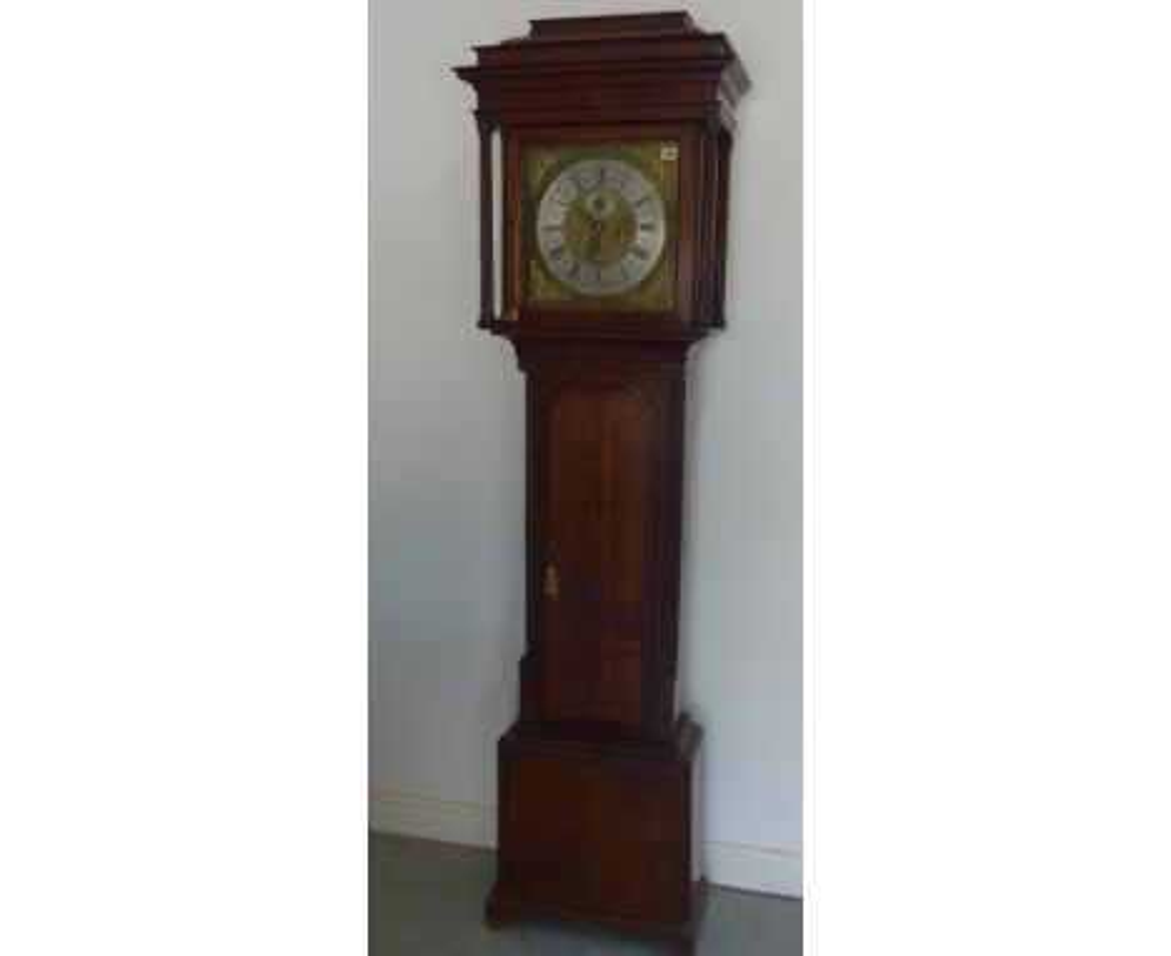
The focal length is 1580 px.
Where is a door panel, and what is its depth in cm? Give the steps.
Pixel: (596, 551)
Opposite edges: (594, 719), (601, 384)
Span in pixels = √((601 − 594)² + (719 − 384)²) = 335 px
Actual span ≈ 74.0 cm
Depth = focal length × actual span ÷ span in pixels = 1580 × 74.0 ÷ 335 = 349.0 cm
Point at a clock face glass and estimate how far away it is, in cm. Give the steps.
Pixel: (601, 226)
Opposite edges: (589, 306), (614, 143)
Span in pixels = √((614 − 589)² + (306 − 143)²) = 165 px
Actual span ≈ 35.5 cm
Depth = focal length × actual span ÷ span in pixels = 1580 × 35.5 ÷ 165 = 339.9 cm
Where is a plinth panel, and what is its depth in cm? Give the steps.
Pixel: (599, 829)
Opposite edges: (501, 789), (691, 872)
Span in pixels = √((691 − 501)² + (872 − 789)²) = 207 px
Actual span ≈ 46.5 cm
Depth = focal length × actual span ÷ span in pixels = 1580 × 46.5 ÷ 207 = 354.9 cm
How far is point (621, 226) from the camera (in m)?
3.413
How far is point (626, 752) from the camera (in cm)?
352.4
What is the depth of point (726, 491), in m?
3.685
